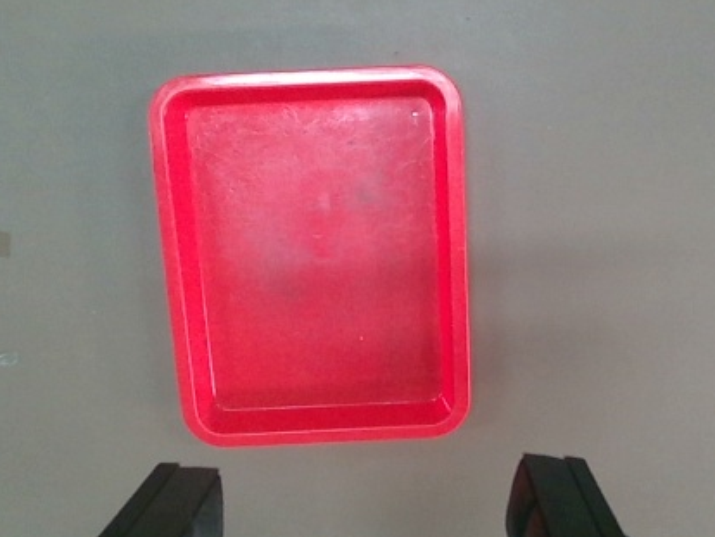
pixel of the empty red tray	[310, 78]
depth reading for the spot at [358, 16] (inches)	22.6
the spot at [239, 289] z distance from camera (inches)	24.9
